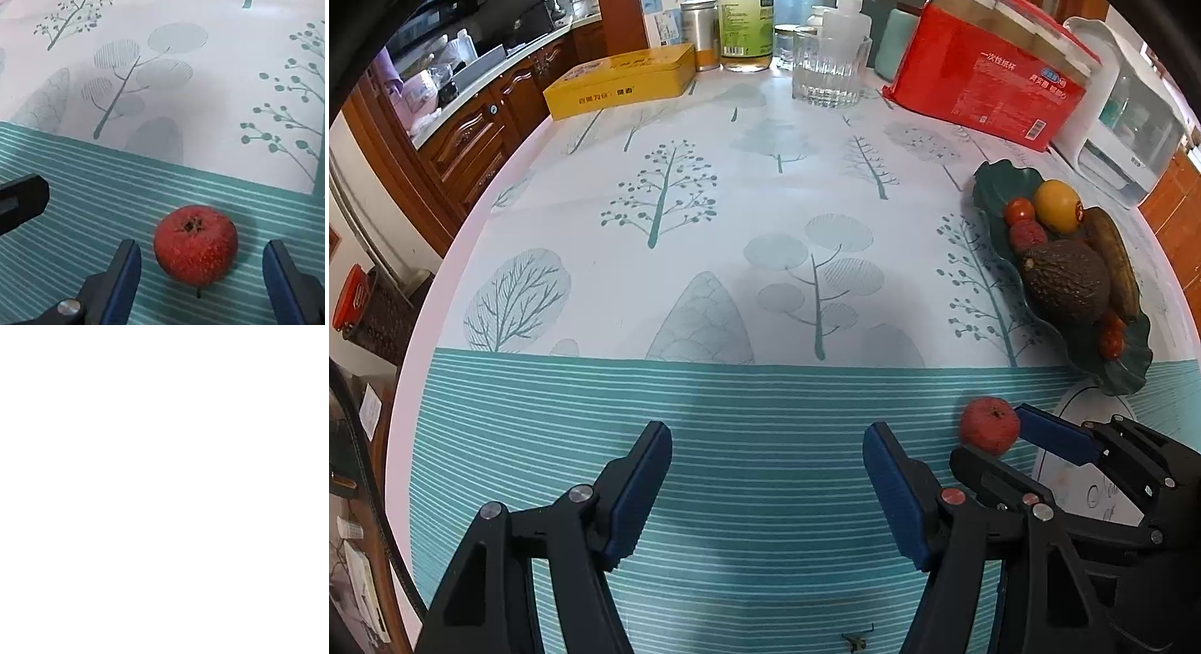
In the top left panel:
The small red fruit at <196, 245>: how wide, in inches?
Answer: Roughly 1.3 inches
How much distance lies between the worktop at <119, 70> and the small red fruit at <196, 245>, point to point, in inches?
Answer: Roughly 5.6 inches
what depth is the worktop at <119, 70> at
Answer in inches.
Answer: Roughly 8.0 inches
